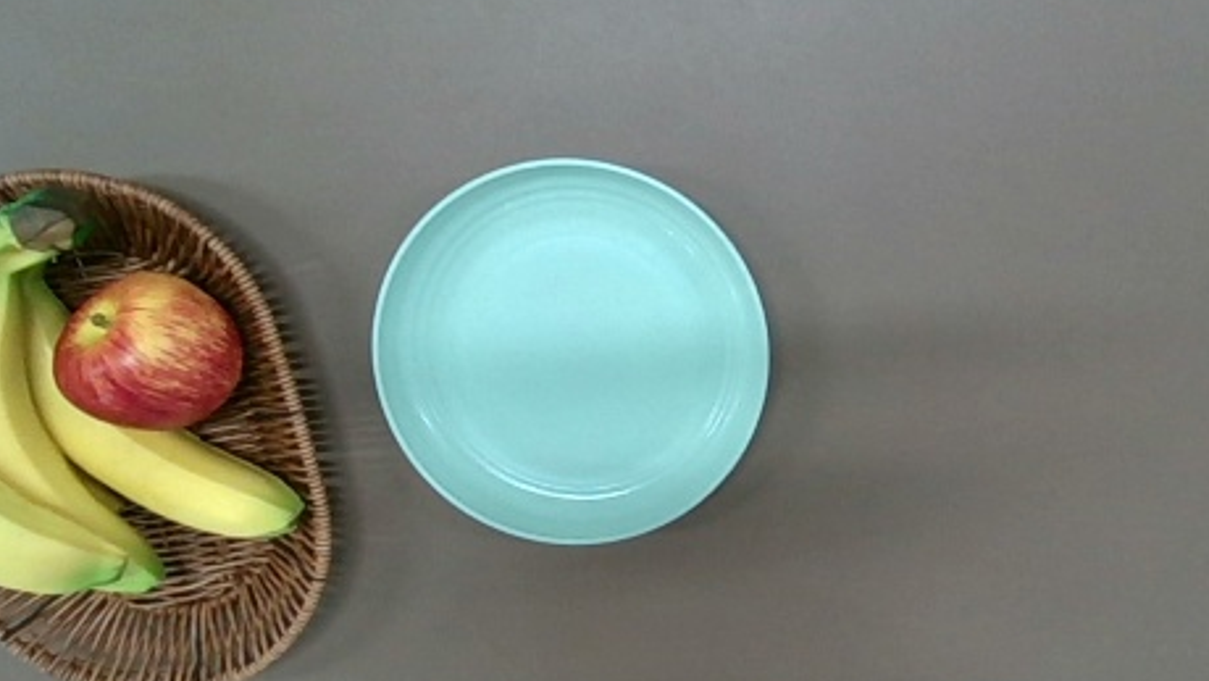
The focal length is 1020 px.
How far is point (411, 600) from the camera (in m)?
0.564
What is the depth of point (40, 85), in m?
0.505
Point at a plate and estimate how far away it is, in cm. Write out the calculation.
Position in the image: (571, 351)
Edge pixels: (374, 353), (771, 353)
Size in pixels = 771 - 374 = 397 px
Physical size ≈ 19.9 cm
Depth = focal length * physical size / size in pixels = 1020 * 19.9 / 397 = 51.1 cm
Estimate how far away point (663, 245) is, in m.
0.516
